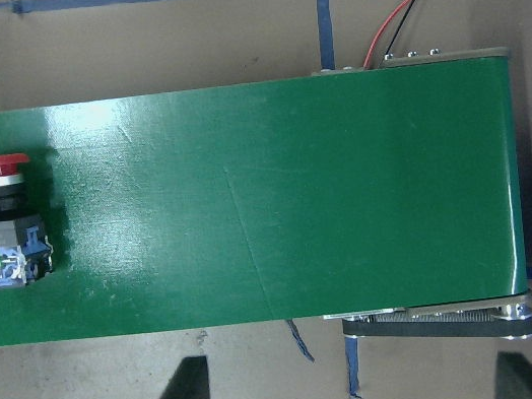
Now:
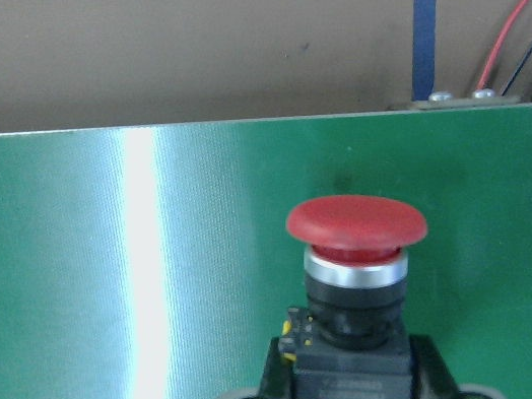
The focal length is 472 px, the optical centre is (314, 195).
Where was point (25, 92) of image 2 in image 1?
[78, 96]
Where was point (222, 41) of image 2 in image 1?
[204, 58]
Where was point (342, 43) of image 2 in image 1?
[278, 56]
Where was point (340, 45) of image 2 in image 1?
[277, 57]
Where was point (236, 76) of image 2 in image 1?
[213, 79]
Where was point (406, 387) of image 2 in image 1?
moved
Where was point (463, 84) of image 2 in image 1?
hidden
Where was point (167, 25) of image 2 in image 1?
[169, 51]
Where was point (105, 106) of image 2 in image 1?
hidden
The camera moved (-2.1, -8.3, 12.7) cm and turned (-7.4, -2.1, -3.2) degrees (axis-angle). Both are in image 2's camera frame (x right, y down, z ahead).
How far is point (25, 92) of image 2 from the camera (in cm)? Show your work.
Match in image 1: (78, 96)
Lens distortion: small
Without the rotation = (78, 96) rotated by (7.4, 2.1, 3.2) degrees = (98, 20)
Disparity in x = 98 - 25 = 73 px
Pixels from centre = 98 - 314 = -216 px
Depth = (focal length * move right - pixels from centre * move ahead) / disparity = (472 * (-2.1) - (-216) * 12.7) / 73 = (-991.2 - (-2743.2)) / 73 = 1752 / 73 = 24.0 cm
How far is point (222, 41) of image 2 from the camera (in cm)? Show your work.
Match in image 1: (204, 58)
Lens distortion: small
Without the rotation = (204, 58) rotated by (7.4, 2.1, 3.2) degrees = (227, -15)
Disparity in y = -15 - 41 = -56 px
Pixels from centre = -15 - 195 = -210 px
Depth = (focal length * move down - pixels from centre * move ahead) / disparity = (472 * (-8.3) - (-210) * 12.7) / (-56) = (-3917.6 - (-2667)) / (-56) = -1250.6 / (-56) = 22.3 cm
